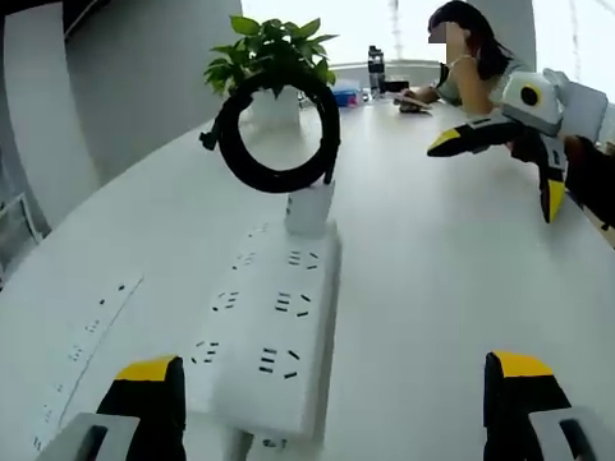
The surface at column 455, row 67 sits 50 cm from the camera.
The surface at column 155, row 61 sits 198 cm from the camera.
The surface at column 201, row 129 sits 106 cm from the camera.
The surface at column 220, row 298 sits 20 cm from the camera.
The surface at column 154, row 309 sits 24 cm from the camera.
The surface at column 443, row 264 sits 22 cm from the camera.
The estimated distance from the surface at column 154, row 309 to the surface at column 455, row 67 is 76 cm.
